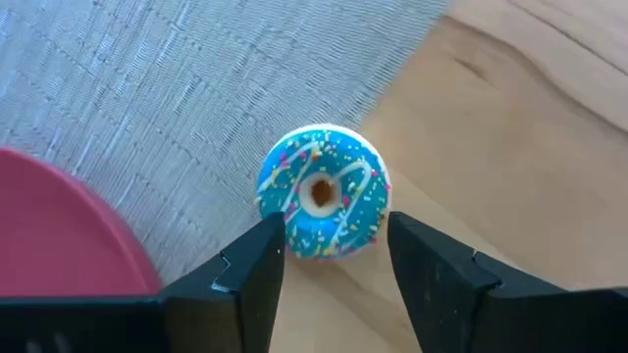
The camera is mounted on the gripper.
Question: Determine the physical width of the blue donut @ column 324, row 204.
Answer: 4.5 centimetres.

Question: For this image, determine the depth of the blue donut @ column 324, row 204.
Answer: 11.4 centimetres.

